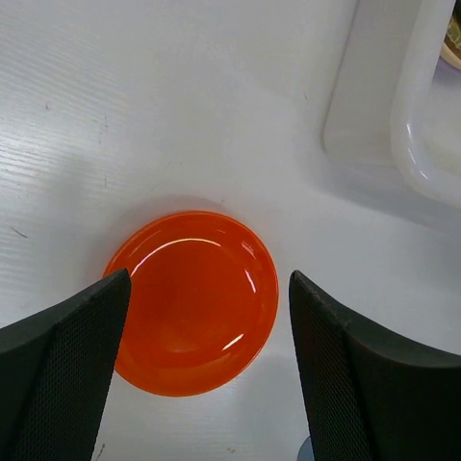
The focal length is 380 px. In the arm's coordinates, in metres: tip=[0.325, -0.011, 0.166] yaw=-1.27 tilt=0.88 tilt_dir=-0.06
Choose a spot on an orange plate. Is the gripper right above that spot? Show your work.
Orange plate: at (194, 302)
Spot straight below the gripper: (139, 241)
Gap right in the image ≈ 0.047 m
Gap up in the image ≈ -0.052 m
Image right, in the arm's axes = (cos(yaw), sin(yaw)) = (cos(-1.27), sin(-1.27)) = (0.296, -0.955)
Image up, in the arm's axes = (-sin(yaw), cos(yaw)) = (0.955, 0.296)
Move = gap right × image right + gap up × image up = 0.047 × (0.296, -0.955) + (-0.052) × (0.955, 0.296) = (-0.036, -0.060) m
Target = tip + move = (0.325, -0.011) + (-0.036, -0.060) = (0.289, -0.071) m
Length of the move = √((-0.036)² + (-0.060)²) = 0.070 m
Lined up (within 0.02 m)? 0.070 ≥ 0.02, so no
